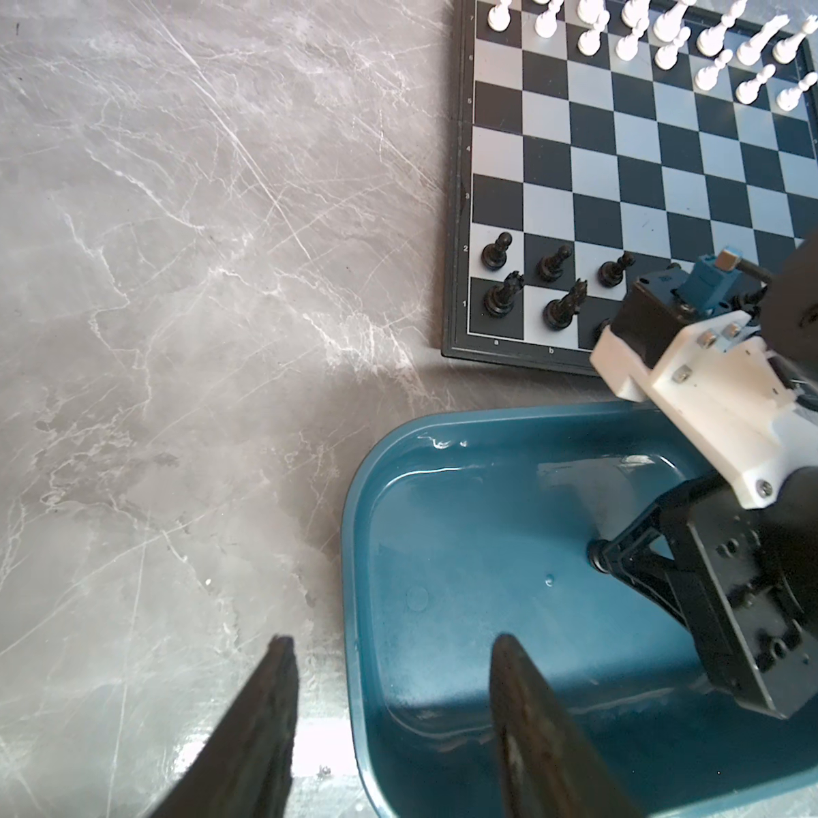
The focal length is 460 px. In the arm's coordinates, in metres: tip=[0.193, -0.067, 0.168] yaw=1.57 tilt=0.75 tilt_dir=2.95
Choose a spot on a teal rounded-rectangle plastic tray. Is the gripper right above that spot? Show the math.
Teal rounded-rectangle plastic tray: at (482, 495)
Going straight down, the gripper lands at: (349, 603)
Gap right in the image ≈ 0.083 m
Gap up in the image ≈ 0.046 m
Image right, in the arm's axes = (cos(yaw), sin(yaw)) = (cos(1.57), sin(1.57)) = (0.001, 1.000)
Image up, in the arm's axes = (-sin(yaw), cos(yaw)) = (-1.000, 0.001)
Move = gap right × image right + gap up × image up = 0.083 × (0.001, 1.000) + 0.046 × (-1.000, 0.001) = (-0.046, 0.083) m
New position = tip + move = (0.193, -0.067) + (-0.046, 0.083) = (0.147, 0.016) m
Distance to move = √((-0.046)² + 0.083²) = 0.095 m
Lined up (within 0.02 m)? 0.095 ≥ 0.02, so no
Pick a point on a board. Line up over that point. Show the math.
Board: at (610, 160)
Going straight down, the gripper lands at: (349, 603)
Gap right in the image ≈ 0.183 m
Gap up in the image ≈ 0.265 m
Image right, in the arm's axes = (cos(yaw), sin(yaw)) = (cos(1.57), sin(1.57)) = (0.001, 1.000)
Image up, in the arm's axes = (-sin(yaw), cos(yaw)) = (-1.000, 0.001)
Move = gap right × image right + gap up × image up = 0.183 × (0.001, 1.000) + 0.265 × (-1.000, 0.001) = (-0.265, 0.183) m
New position = tip + move = (0.193, -0.067) + (-0.265, 0.183) = (-0.072, 0.116) m
Distance to move = √((-0.265)² + 0.183²) = 0.322 m
Lined up before moving (within 0.02 m)? 0.322 ≥ 0.02, so no
